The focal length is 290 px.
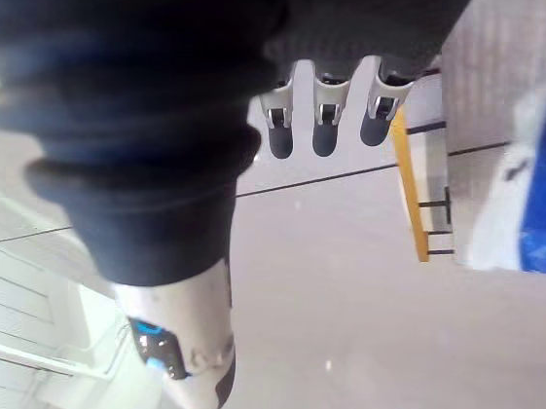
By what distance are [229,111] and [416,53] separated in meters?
0.043

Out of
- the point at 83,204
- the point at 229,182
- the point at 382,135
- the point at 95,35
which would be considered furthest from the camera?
the point at 382,135

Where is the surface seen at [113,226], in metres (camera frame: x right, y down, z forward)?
(-0.038, 0.005, 0.070)

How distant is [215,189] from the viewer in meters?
0.079

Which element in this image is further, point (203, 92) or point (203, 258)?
point (203, 258)

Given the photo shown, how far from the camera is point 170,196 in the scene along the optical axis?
0.247 ft

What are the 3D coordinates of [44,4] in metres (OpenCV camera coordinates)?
(-0.028, -0.024, 0.037)

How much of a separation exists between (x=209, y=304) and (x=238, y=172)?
0.184 ft

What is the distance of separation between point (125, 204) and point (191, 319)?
6.0 centimetres

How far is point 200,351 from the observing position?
123mm

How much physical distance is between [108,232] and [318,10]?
0.211 feet

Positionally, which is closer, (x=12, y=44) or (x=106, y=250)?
(x=12, y=44)

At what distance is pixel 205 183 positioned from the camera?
0.247 ft

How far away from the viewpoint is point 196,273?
9.4cm

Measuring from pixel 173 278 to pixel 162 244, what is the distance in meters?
0.014

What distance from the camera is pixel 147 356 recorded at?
0.120 m

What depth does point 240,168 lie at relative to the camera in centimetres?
8.2

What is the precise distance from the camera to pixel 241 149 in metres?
0.072

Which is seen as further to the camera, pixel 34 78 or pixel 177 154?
pixel 177 154

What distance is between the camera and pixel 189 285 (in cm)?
9.7

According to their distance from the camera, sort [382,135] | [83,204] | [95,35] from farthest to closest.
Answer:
[382,135]
[83,204]
[95,35]

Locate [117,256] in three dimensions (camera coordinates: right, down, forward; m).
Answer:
(-0.042, 0.014, 0.080)
